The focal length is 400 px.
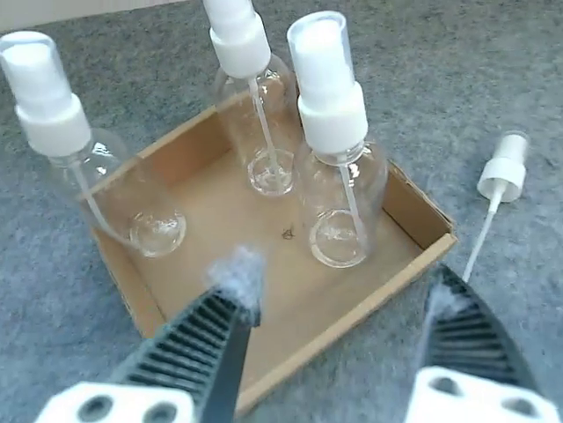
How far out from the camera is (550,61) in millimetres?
269

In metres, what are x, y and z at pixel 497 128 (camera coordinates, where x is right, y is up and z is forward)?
(0.139, 0.053, 0.255)

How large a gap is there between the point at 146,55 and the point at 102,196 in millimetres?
187

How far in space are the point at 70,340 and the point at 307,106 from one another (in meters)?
0.208

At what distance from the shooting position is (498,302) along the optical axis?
214 millimetres

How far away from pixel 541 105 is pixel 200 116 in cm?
21.8

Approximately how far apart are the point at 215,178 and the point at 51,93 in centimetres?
13.4

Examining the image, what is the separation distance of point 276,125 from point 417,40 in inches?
6.25

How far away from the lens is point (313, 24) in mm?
118

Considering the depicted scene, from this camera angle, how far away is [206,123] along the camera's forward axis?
0.245 metres

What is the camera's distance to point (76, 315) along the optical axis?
24.8cm

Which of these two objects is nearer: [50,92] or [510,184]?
[50,92]

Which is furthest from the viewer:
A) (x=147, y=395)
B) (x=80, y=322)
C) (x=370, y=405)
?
(x=80, y=322)

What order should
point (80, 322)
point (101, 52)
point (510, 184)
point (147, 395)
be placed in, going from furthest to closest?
point (101, 52) > point (80, 322) > point (510, 184) > point (147, 395)

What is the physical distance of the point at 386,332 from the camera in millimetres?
216

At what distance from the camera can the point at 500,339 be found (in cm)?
8.7

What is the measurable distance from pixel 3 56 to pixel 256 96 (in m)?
0.096

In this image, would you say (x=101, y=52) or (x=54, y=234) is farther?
(x=101, y=52)

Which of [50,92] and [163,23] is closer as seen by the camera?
[50,92]

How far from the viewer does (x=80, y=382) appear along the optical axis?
0.231m

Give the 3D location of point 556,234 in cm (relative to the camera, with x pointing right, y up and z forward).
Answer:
(15.4, -1.4, 22.3)

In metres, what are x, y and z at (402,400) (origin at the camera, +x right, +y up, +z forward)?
(0.062, -0.096, 0.202)

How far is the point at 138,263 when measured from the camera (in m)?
0.252
